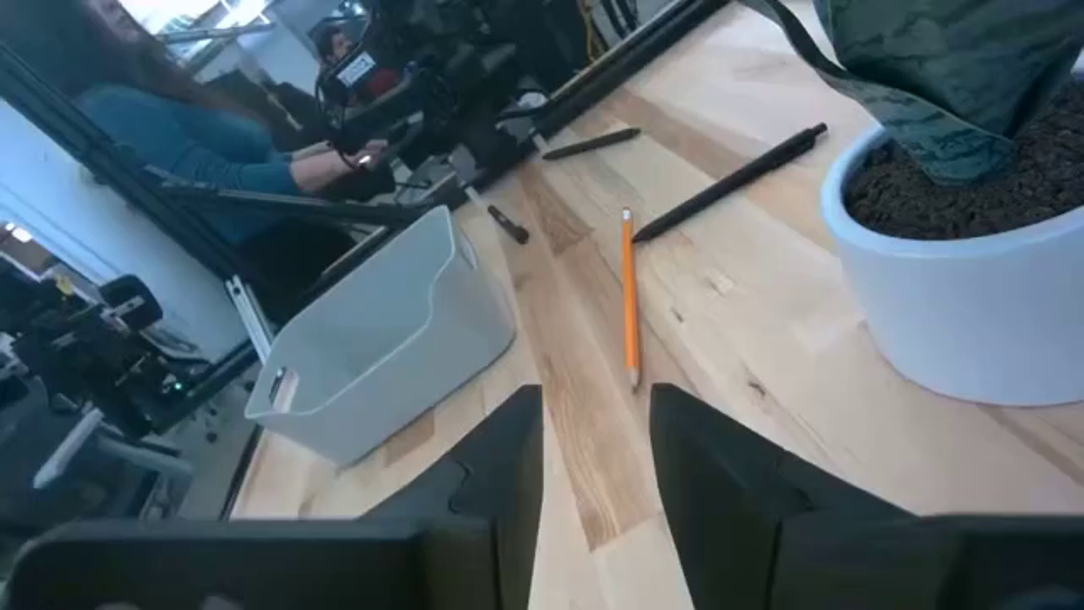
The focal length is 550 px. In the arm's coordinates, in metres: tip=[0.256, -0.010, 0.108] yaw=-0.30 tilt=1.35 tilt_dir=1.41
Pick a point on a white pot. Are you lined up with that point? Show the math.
White pot: pixel (973, 302)
Spot straight below the gripper: below the picture
Gap right in the picture ≈ 0.092 m
Gap up in the picture ≈ 0.058 m
Picture right, in the arm's axes = (cos(yaw), sin(yaw)) = (cos(-0.30), sin(-0.30)) = (0.955, -0.296)
Picture up, in the arm's axes = (-sin(yaw), cos(yaw)) = (0.296, 0.955)
Move = gap right × picture right + gap up × picture up = 0.092 × (0.955, -0.296) + 0.058 × (0.296, 0.955) = (0.105, 0.028) m
Goal = tip + move = (0.256, -0.010) + (0.105, 0.028) = (0.361, 0.018) m
Length of the move = √(0.105² + 0.028²) = 0.109 m
Lined up (within 0.02 m)? 0.109 ≥ 0.02, so no
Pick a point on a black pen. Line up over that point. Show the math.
Black pen: pixel (800, 143)
Spot straight below the gripper: below the picture
Gap right in the picture ≈ 0.110 m
Gap up in the picture ≈ 0.281 m
Picture right, in the arm's axes = (cos(yaw), sin(yaw)) = (cos(-0.30), sin(-0.30)) = (0.955, -0.296)
Picture up, in the arm's axes = (-sin(yaw), cos(yaw)) = (0.296, 0.955)
Move = gap right × picture right + gap up × picture up = 0.110 × (0.955, -0.296) + 0.281 × (0.296, 0.955) = (0.188, 0.236) m
Goal = tip + move = (0.256, -0.010) + (0.188, 0.236) = (0.444, 0.226) m
Length of the move = √(0.188² + 0.236²) = 0.302 m
Already lined up (within 0.02 m)? 0.302 ≥ 0.02, so no
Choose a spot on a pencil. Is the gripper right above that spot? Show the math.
Pencil: pixel (627, 212)
Spot straight below the gripper: below the picture
Gap right in the picture ≈ -0.016 m
Gap up in the picture ≈ 0.322 m
Picture right, in the arm's axes = (cos(yaw), sin(yaw)) = (cos(-0.30), sin(-0.30)) = (0.955, -0.296)
Picture up, in the arm's axes = (-sin(yaw), cos(yaw)) = (0.296, 0.955)
Move = gap right × picture right + gap up × picture up = -0.016 × (0.955, -0.296) + 0.322 × (0.296, 0.955) = (0.080, 0.312) m
Goal = tip + move = (0.256, -0.010) + (0.080, 0.312) = (0.336, 0.302) m
Length of the move = √(0.080² + 0.312²) = 0.322 m
Lined up (within 0.02 m)? 0.322 ≥ 0.02, so no
